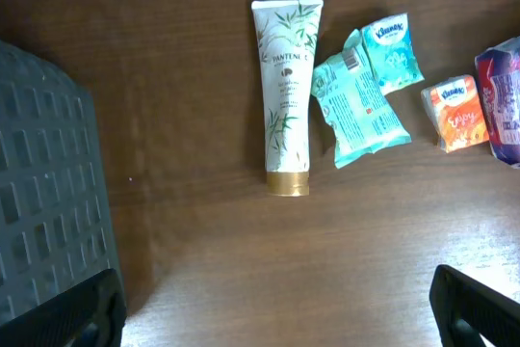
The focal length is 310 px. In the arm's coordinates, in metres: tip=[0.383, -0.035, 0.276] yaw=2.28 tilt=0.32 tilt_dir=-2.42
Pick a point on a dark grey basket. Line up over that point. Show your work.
Dark grey basket: pixel (41, 234)
Going straight down, the gripper lands at: (278, 176)
Error right in the picture ~ -0.185 m
Error up in the picture ~ -0.035 m
Picture right, in the arm's axes = (cos(yaw), sin(yaw)) = (cos(2.28), sin(2.28)) = (-0.651, 0.759)
Picture up, in the arm's axes = (-sin(yaw), cos(yaw)) = (-0.759, -0.651)
Move = error right * picture right + error up * picture up = -0.185 * (-0.651, 0.759) + (-0.035) * (-0.759, -0.651) = (0.147, -0.118) m
Target = tip + move = (0.383, -0.035) + (0.147, -0.118) = (0.530, -0.153) m
Length of the move = sqrt(0.147**2 + (-0.118)**2) = 0.189 m
Already lined up (within 0.02 m)? 0.189 >= 0.02, so no
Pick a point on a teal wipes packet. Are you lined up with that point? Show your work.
Teal wipes packet: pixel (360, 117)
Going straight down, the gripper lands at: (278, 176)
Error right in the picture ~ 0.085 m
Error up in the picture ~ 0.063 m
Picture right, in the arm's axes = (cos(yaw), sin(yaw)) = (cos(2.28), sin(2.28)) = (-0.651, 0.759)
Picture up, in the arm's axes = (-sin(yaw), cos(yaw)) = (-0.759, -0.651)
Move = error right * picture right + error up * picture up = 0.085 * (-0.651, 0.759) + 0.063 * (-0.759, -0.651) = (-0.103, 0.024) m
Target = tip + move = (0.383, -0.035) + (-0.103, 0.024) = (0.280, -0.011) m
Length of the move = sqrt((-0.103)**2 + 0.024**2) = 0.106 m
Lined up (within 0.02 m)? 0.106 >= 0.02, so no
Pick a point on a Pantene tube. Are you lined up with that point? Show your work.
Pantene tube: pixel (285, 18)
Going straight down, the gripper lands at: (278, 176)
Error right in the picture ~ 0.005 m
Error up in the picture ~ 0.166 m
Picture right, in the arm's axes = (cos(yaw), sin(yaw)) = (cos(2.28), sin(2.28)) = (-0.651, 0.759)
Picture up, in the arm's axes = (-sin(yaw), cos(yaw)) = (-0.759, -0.651)
Move = error right * picture right + error up * picture up = 0.005 * (-0.651, 0.759) + 0.166 * (-0.759, -0.651) = (-0.129, -0.104) m
Target = tip + move = (0.383, -0.035) + (-0.129, -0.104) = (0.254, -0.139) m
Length of the move = sqrt((-0.129)**2 + (-0.104)**2) = 0.166 m
Lined up (within 0.02 m)? 0.166 >= 0.02, so no
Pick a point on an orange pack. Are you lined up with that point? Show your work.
Orange pack: pixel (450, 97)
Going straight down, the gripper lands at: (278, 176)
Error right in the picture ~ 0.185 m
Error up in the picture ~ 0.085 m
Picture right, in the arm's axes = (cos(yaw), sin(yaw)) = (cos(2.28), sin(2.28)) = (-0.651, 0.759)
Picture up, in the arm's axes = (-sin(yaw), cos(yaw)) = (-0.759, -0.651)
Move = error right * picture right + error up * picture up = 0.185 * (-0.651, 0.759) + 0.085 * (-0.759, -0.651) = (-0.185, 0.085) m
Target = tip + move = (0.383, -0.035) + (-0.185, 0.085) = (0.198, 0.050) m
Length of the move = sqrt((-0.185)**2 + 0.085**2) = 0.204 m
Lined up (within 0.02 m)? 0.204 >= 0.02, so no
